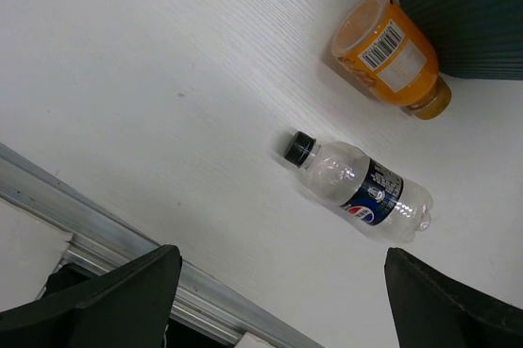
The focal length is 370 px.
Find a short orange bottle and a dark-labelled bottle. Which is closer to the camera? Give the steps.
Short orange bottle: pixel (391, 58), depth ≈ 29.7 cm
Dark-labelled bottle: pixel (362, 186), depth ≈ 34.0 cm
Depths: 29.7 < 34.0
Answer: short orange bottle
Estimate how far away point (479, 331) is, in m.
0.07
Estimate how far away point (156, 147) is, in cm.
35.6
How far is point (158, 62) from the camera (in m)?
0.33
